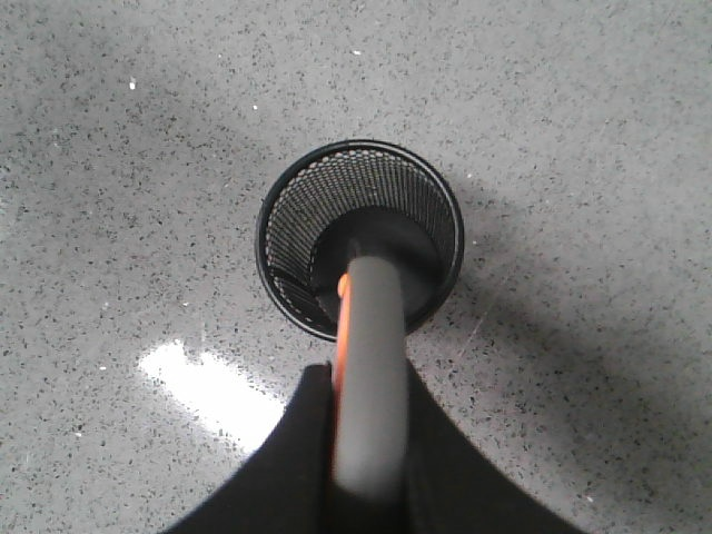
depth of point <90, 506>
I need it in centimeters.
31.2 centimeters
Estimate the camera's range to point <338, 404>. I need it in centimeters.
8.6 centimeters
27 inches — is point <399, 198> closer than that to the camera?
Yes
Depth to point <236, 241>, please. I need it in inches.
13.2 inches
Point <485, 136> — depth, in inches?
13.1 inches
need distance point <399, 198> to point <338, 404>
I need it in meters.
0.215 meters
